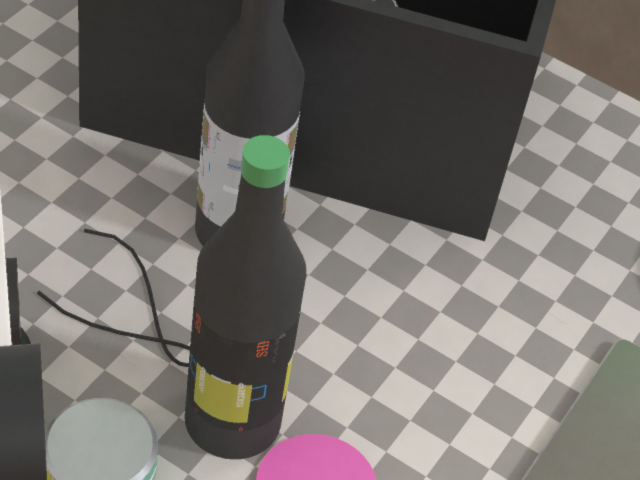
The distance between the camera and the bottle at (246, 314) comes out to 102 cm.
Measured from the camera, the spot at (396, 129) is 126 cm away.
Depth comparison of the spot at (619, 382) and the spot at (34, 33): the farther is the spot at (34, 33).
